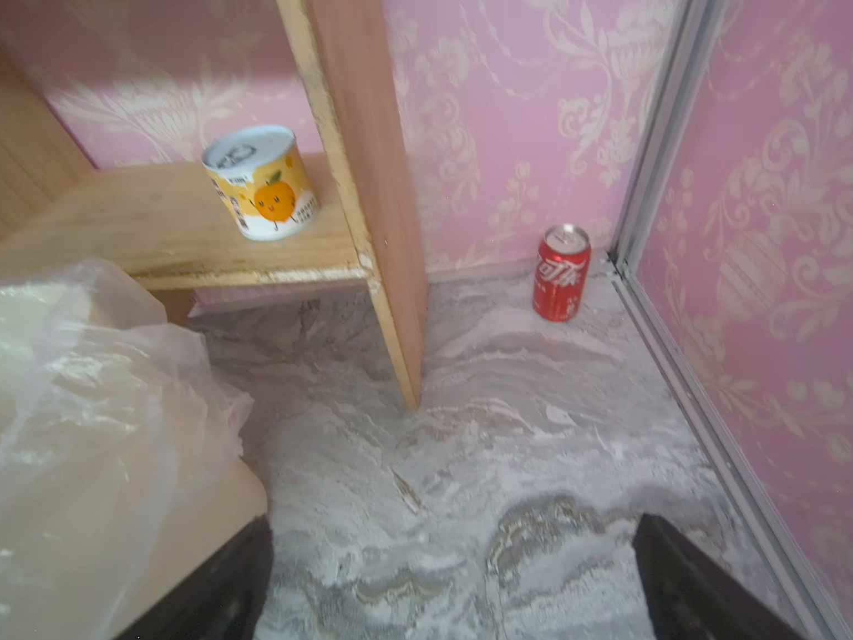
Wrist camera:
To bring the tool in line with the plastic bag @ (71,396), nudge it left.
To face the yellow-and-white tin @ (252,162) head-on, the arm should shift in its camera frame up.
The lateral move that lines the hand up with the yellow-and-white tin is sixteen centimetres left.
Projected onto the approach axis, the distance from the fingertips to the yellow-and-white tin comes to twenty-five centimetres.
